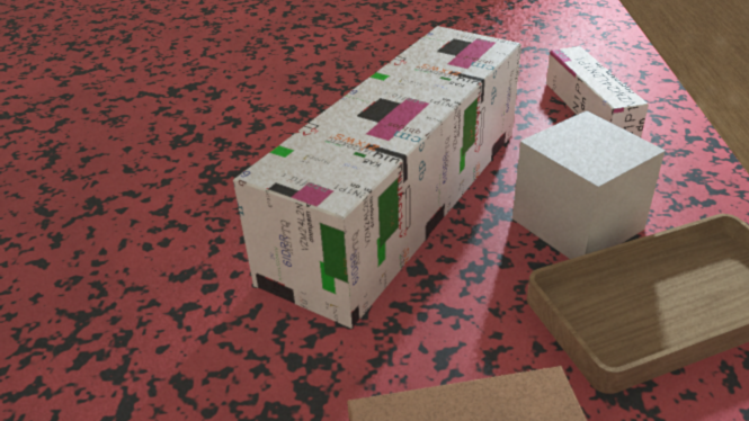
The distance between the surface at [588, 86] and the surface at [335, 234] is 0.226 meters.
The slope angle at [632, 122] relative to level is 90 deg.
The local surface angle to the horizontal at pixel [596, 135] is 0 deg.
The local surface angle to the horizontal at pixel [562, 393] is 0 deg.
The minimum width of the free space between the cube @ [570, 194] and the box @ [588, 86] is 0.050 meters.
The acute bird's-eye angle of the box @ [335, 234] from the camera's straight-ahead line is 33 deg.
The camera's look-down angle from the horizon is 38 deg.
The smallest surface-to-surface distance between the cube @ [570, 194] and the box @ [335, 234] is 0.031 meters.
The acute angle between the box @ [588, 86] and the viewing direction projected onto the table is 12 deg.
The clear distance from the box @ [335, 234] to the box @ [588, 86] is 0.050 meters.
